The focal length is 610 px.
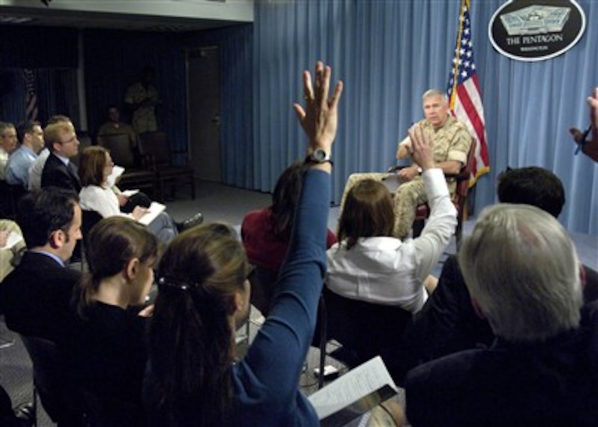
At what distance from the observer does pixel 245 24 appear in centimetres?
777

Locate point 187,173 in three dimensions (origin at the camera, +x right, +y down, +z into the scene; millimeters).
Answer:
(-1352, -491, 7414)

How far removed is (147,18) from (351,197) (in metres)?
5.48

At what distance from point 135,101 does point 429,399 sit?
8700mm

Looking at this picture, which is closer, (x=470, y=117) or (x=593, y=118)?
(x=593, y=118)

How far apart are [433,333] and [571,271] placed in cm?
84

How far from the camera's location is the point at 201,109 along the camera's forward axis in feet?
29.5

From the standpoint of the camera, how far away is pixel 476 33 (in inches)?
218

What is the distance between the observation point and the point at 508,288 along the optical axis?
0.98m

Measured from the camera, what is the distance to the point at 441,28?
5.74 meters

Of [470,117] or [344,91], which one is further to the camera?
[344,91]

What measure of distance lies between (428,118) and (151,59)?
5.98 meters

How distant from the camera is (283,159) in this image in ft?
25.2

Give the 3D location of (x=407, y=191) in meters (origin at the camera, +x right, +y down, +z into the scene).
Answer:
(0.78, -0.16, 4.43)

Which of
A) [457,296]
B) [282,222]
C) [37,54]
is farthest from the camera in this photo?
[37,54]

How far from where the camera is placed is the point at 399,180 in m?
4.43

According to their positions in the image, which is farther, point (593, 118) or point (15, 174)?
point (15, 174)

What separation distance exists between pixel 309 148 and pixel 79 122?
899 centimetres

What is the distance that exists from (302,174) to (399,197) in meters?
3.35

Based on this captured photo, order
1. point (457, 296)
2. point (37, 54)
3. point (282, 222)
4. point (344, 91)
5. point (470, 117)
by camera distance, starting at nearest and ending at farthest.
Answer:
point (457, 296)
point (282, 222)
point (470, 117)
point (344, 91)
point (37, 54)

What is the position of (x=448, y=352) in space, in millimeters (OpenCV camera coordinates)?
(447, 418, 1829)

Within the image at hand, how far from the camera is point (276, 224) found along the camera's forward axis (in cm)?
236

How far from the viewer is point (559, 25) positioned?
4977mm
